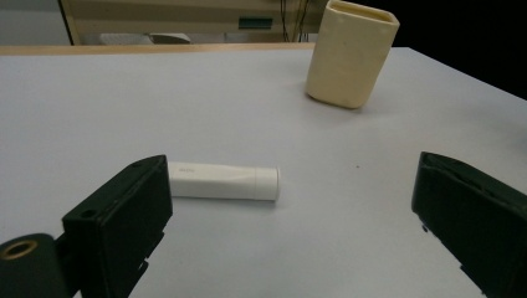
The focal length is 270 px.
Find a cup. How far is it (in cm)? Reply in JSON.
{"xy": [351, 52], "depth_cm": 30.2}
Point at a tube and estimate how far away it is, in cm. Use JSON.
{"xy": [224, 181], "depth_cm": 19.6}
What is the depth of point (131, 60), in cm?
37.3
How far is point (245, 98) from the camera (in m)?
0.335
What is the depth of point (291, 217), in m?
0.202
